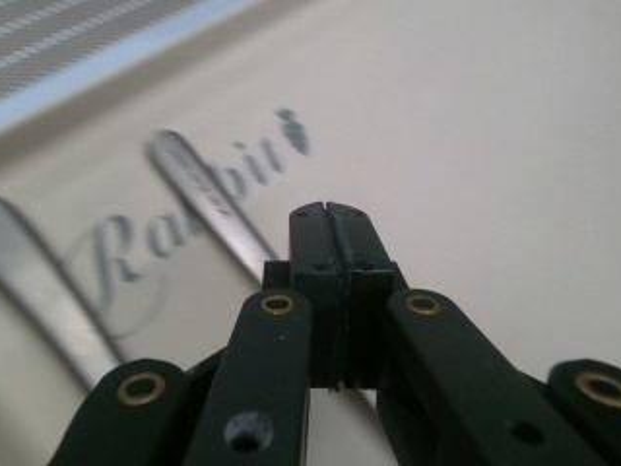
Can you tell if pixel 391,247 is more than 6.7 centimetres away from the camera? (Y/N) -> Y
i need the depth for pixel 369,408
A rough figure will do. Don't use digits. -> twelve centimetres
the depth at pixel 198,195? A rough figure will do. Don't use digits. -> thirteen centimetres
Is it pixel 548,249 or pixel 187,317 that's farther from the camera? -> pixel 548,249
